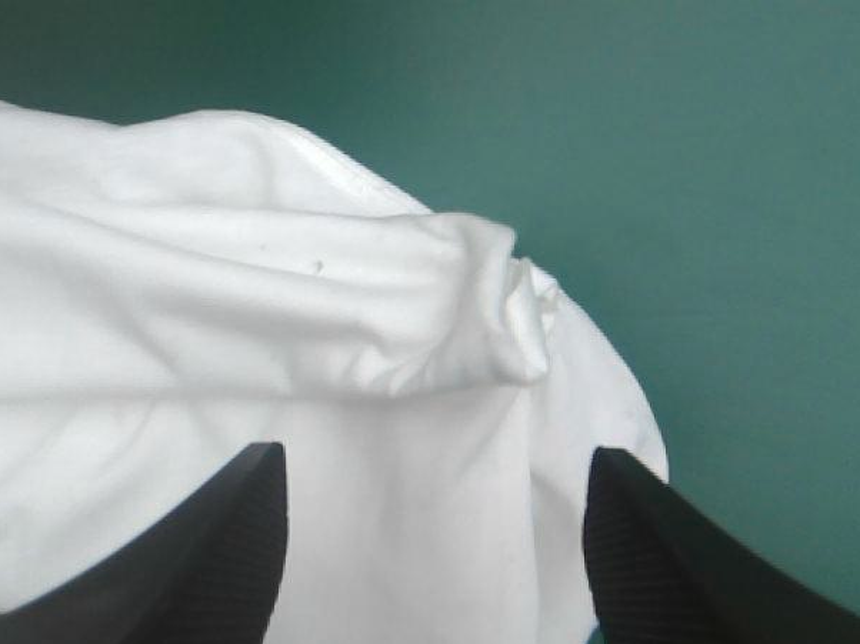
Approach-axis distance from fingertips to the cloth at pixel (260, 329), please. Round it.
Approx. 3in
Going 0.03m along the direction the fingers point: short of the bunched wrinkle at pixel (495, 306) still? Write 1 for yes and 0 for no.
1
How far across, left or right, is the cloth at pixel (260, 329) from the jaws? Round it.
Left by 2in
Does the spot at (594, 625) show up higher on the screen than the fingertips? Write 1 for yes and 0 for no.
0
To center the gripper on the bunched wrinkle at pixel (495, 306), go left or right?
Right
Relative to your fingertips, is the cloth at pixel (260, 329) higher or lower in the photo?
Higher
